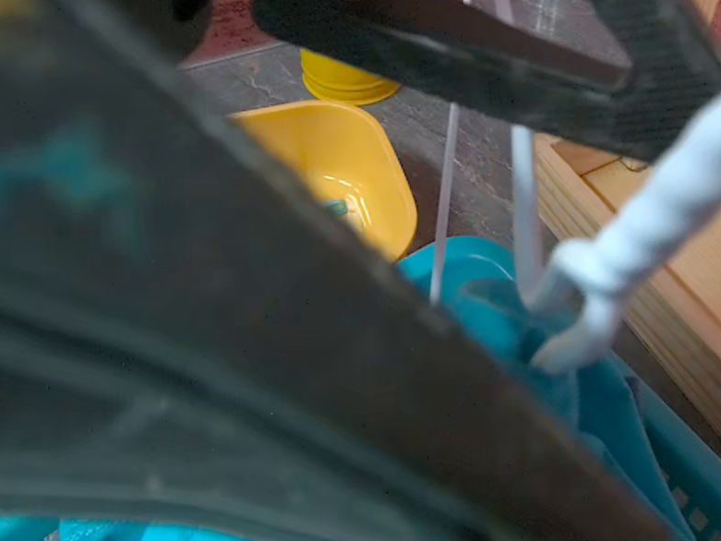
Prompt: Estimate depth: the spot at pixel (365, 164). Give it in centimetres.
Response: 47.1 centimetres

Prompt: what depth is the spot at pixel (102, 537) at
Give it in centimetres.
Response: 26.2 centimetres

Prompt: What is the distance between the spot at pixel (676, 55) and the spot at pixel (536, 93), measured point to point? Give it in centimetres.
Response: 2.2 centimetres

Prompt: depth of the spot at pixel (536, 93)
Give it in centimetres.
Response: 8.7 centimetres

